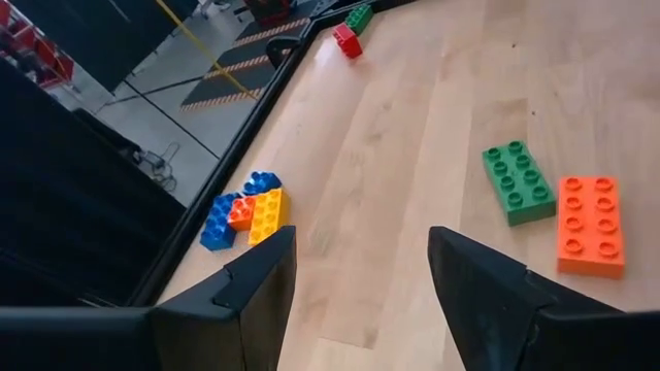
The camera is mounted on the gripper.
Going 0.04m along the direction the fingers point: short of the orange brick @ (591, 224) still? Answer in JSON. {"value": true}
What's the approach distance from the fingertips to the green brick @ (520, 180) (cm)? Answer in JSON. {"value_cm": 13.5}
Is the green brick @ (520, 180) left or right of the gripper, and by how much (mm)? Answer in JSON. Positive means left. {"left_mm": -127}
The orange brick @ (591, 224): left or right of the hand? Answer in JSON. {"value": "right"}
